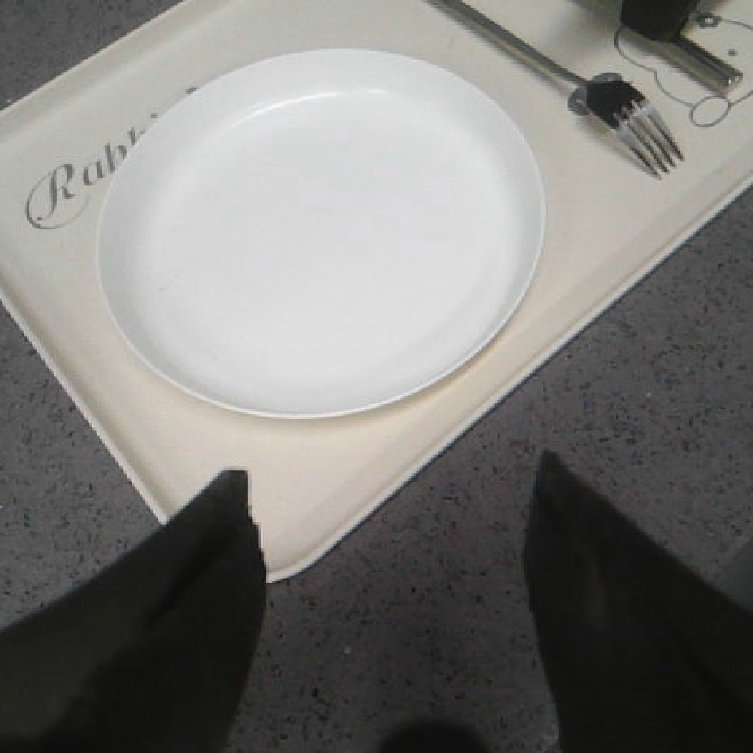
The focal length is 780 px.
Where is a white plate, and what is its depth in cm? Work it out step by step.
Location: (323, 226)
Endpoints: (98, 267), (544, 198)
Size in the image = √((544 - 98)² + (267 - 198)²) = 451 px
Physical size ≈ 18.5 cm
Depth = focal length · physical size / size in the image = 780 · 18.5 / 451 = 32.0 cm
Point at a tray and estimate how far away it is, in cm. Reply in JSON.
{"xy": [19, 183], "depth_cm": 36.9}
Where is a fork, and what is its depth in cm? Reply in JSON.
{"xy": [607, 96], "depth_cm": 34.4}
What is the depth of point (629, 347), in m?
0.303
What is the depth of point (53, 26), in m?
0.423
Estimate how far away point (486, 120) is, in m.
0.343
